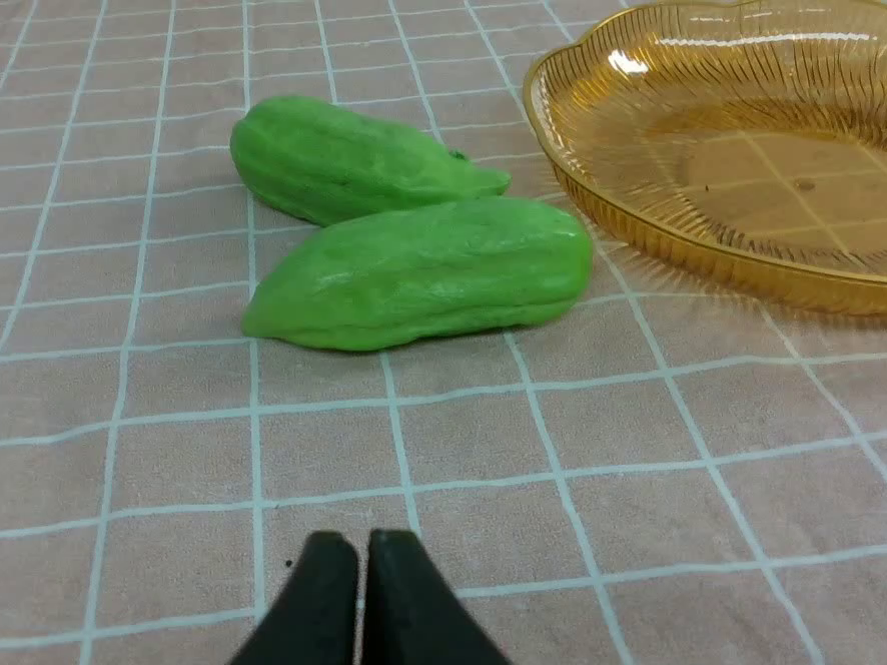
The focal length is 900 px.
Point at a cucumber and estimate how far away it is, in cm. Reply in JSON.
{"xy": [463, 266], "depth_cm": 31.3}
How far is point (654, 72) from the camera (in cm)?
46.0
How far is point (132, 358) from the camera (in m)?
0.34
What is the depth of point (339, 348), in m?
0.33
